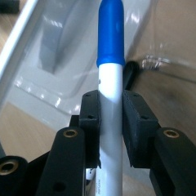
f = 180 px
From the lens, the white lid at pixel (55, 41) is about 20.8 centimeters away.
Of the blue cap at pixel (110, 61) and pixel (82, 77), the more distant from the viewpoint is pixel (82, 77).
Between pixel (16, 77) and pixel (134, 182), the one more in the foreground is pixel (134, 182).
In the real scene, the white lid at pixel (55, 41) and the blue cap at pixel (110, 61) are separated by 13.4 centimeters, point to point.
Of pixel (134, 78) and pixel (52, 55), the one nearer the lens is pixel (134, 78).
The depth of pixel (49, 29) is 20.2 centimeters.
